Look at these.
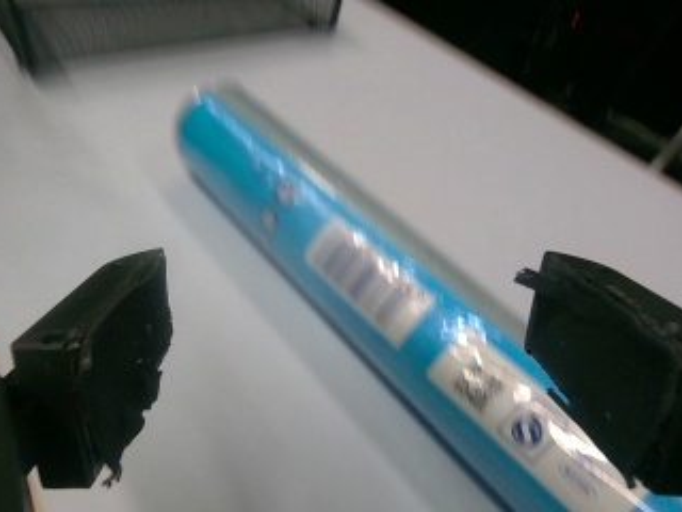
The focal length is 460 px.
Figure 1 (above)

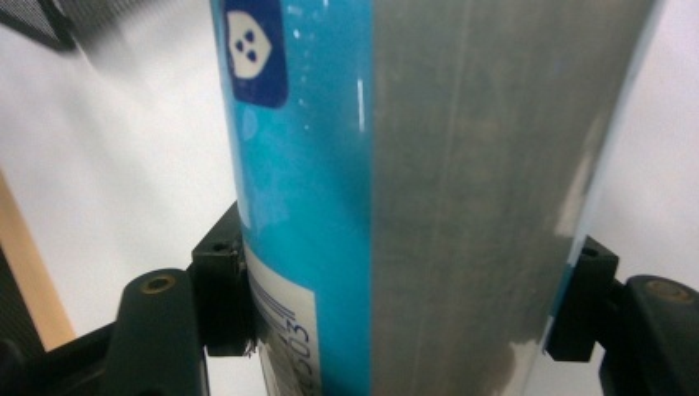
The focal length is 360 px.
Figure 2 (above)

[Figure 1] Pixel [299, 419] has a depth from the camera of 207 mm.
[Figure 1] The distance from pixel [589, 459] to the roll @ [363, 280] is 104 mm.
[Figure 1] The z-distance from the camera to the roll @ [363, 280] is 207 mm.
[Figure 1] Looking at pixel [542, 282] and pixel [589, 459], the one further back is pixel [589, 459].
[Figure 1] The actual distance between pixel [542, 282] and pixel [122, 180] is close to 268 mm.
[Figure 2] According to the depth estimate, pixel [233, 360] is 191 mm from the camera.
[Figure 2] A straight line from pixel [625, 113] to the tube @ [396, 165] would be 194 mm long.
